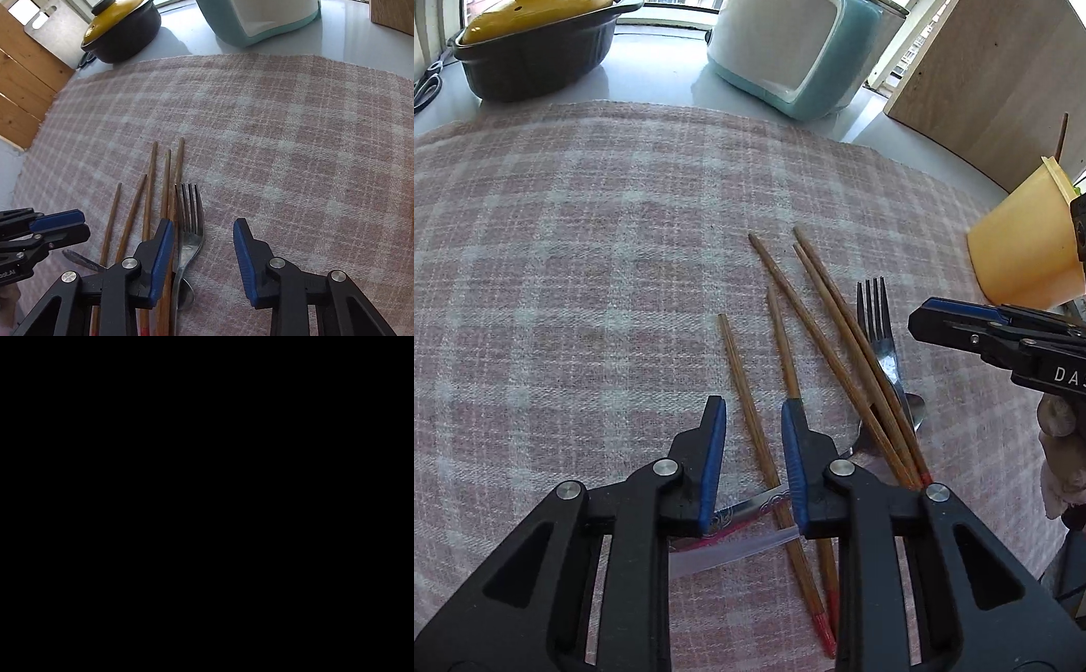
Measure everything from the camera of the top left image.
distance camera the chopsticks at pixel (148, 202)
(Unit: millimeters)

181 mm

Which object lies further away from the lens, the fork at pixel (188, 215) or pixel (145, 126)?

pixel (145, 126)

between pixel (230, 255) and pixel (215, 98) which is further from camera

pixel (215, 98)

What depth would a depth sensor at the camera report for pixel (56, 145), in millimeters?

319 mm

What's the depth to pixel (232, 265), in millimeters?

135 mm

Give me the depth of pixel (46, 124). (Unit: millimeters)

397 mm

